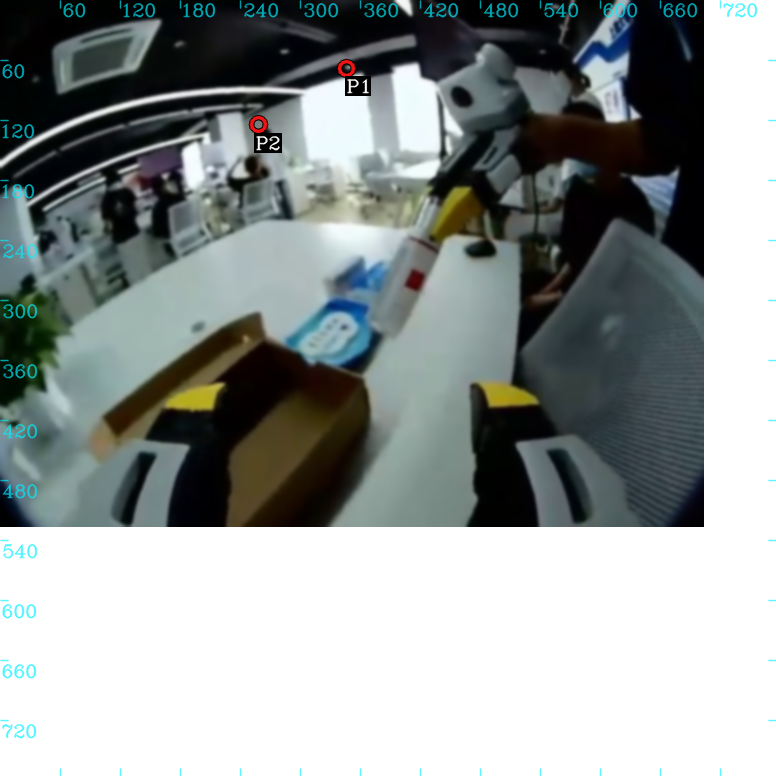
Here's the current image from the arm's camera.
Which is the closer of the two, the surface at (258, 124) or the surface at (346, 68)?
The surface at (346, 68).
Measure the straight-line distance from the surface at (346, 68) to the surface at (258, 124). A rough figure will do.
10 feet.
